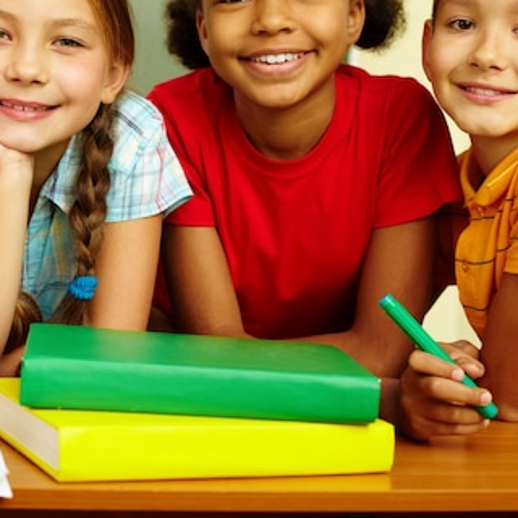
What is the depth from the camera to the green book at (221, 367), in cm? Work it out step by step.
Edges: (20, 364), (379, 387)
Physical span across the view ≈ 29.3 cm
Apparent span = √((379 − 20)² + (387 − 364)²) = 360 px
Focal length ≈ 1130 px
Distance = focal length × physical span ÷ apparent span = 1130 × 29.3 ÷ 360 = 92.0 cm
